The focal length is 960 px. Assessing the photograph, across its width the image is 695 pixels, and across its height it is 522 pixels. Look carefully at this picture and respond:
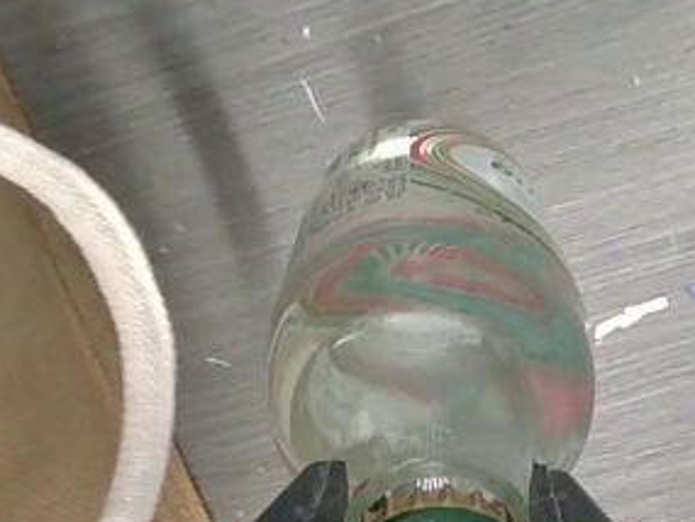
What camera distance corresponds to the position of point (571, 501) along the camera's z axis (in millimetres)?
118

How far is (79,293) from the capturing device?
401 millimetres

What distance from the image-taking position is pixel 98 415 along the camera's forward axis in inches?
14.92

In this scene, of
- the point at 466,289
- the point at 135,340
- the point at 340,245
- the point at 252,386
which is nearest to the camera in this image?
the point at 466,289

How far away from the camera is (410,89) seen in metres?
0.371

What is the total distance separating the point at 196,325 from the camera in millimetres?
404

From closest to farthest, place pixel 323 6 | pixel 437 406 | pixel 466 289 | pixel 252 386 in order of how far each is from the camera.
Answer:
pixel 437 406 → pixel 466 289 → pixel 323 6 → pixel 252 386

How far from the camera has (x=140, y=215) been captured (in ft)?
1.301

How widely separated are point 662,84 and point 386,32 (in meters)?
0.104

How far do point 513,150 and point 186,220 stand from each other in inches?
5.20

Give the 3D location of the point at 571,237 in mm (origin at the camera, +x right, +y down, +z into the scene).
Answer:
(88, -9, 374)

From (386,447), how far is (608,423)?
25.8cm

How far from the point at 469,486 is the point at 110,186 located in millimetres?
294

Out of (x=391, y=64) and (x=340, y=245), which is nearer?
(x=340, y=245)

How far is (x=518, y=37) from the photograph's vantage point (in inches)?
14.21

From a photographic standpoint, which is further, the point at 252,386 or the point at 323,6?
the point at 252,386

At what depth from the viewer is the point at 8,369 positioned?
0.995 feet

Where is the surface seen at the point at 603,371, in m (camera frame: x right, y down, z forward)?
(0.105, 0.045, 0.383)

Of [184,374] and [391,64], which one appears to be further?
[184,374]

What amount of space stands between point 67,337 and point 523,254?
23.1 cm

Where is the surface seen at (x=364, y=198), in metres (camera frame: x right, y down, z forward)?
(0.004, -0.013, 0.213)

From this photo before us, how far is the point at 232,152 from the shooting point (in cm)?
38.6

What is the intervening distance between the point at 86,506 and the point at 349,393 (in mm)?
185
